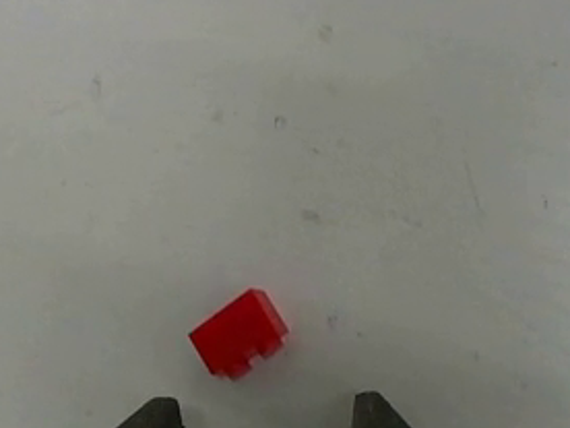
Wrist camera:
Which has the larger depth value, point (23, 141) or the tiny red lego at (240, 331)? Point (23, 141).
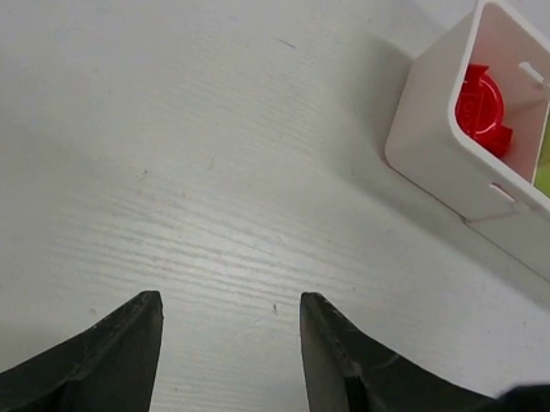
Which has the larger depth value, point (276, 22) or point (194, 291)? Point (276, 22).
